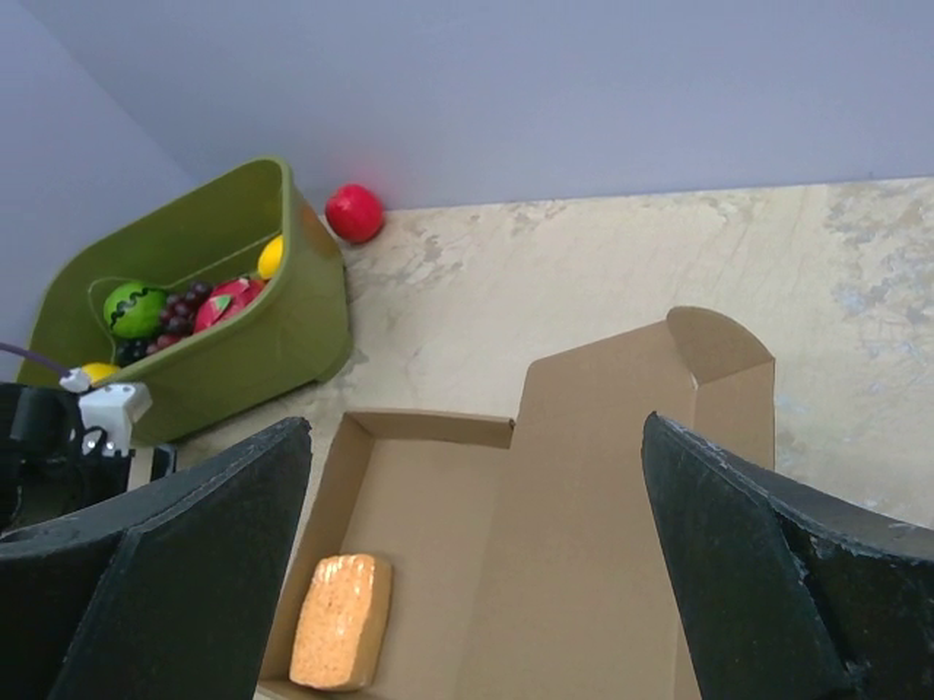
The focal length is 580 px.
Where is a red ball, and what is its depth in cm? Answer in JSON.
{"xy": [352, 210], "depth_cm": 77.0}
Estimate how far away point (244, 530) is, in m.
0.107
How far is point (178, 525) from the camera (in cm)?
8.5
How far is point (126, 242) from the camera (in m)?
0.763
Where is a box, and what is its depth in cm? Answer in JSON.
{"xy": [517, 535], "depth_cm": 43.7}
